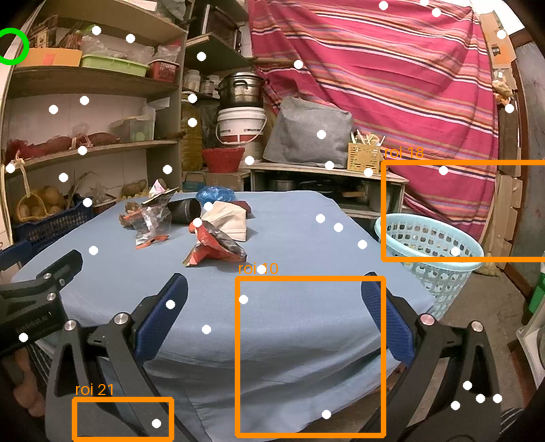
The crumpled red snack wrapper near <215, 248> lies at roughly 0.250 m from the camera.
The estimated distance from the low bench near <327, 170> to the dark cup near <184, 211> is 0.658 m.
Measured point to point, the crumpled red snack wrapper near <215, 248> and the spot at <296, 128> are 0.902 m apart.
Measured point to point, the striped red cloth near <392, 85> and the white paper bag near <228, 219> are 1.296 m apart.
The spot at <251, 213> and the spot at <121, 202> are 0.514 m apart.
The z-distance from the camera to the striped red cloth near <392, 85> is 0.954 m.
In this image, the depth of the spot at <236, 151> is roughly 1.001 m.
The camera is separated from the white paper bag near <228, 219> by 0.365 m.
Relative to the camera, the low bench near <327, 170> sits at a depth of 0.878 m.
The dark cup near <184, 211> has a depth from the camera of 0.409 m.
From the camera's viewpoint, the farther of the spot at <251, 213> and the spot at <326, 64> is the spot at <326, 64>.
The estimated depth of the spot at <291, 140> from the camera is 1.041 m.
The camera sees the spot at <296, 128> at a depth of 0.987 m.
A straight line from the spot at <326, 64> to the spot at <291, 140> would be 0.590 m long.
